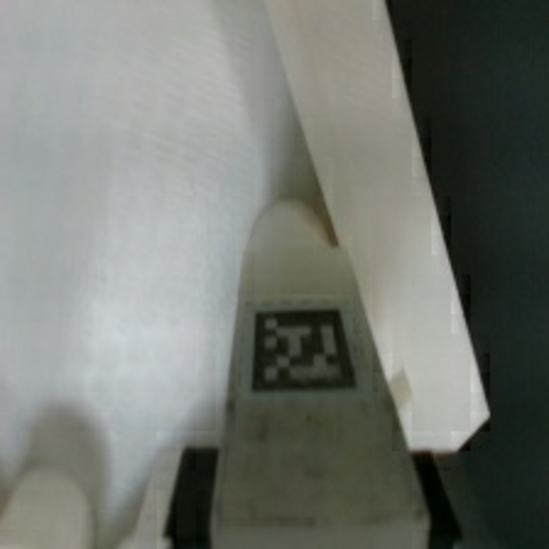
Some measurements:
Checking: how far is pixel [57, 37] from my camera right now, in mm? Somewhere near 122 mm.
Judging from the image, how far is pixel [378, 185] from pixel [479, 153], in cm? 5.2 cm or so.
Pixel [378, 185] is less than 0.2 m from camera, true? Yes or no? Yes
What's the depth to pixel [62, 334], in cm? About 14.3 cm.
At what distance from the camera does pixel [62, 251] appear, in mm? Depth: 136 mm.
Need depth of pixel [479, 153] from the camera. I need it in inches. Around 5.4 in.
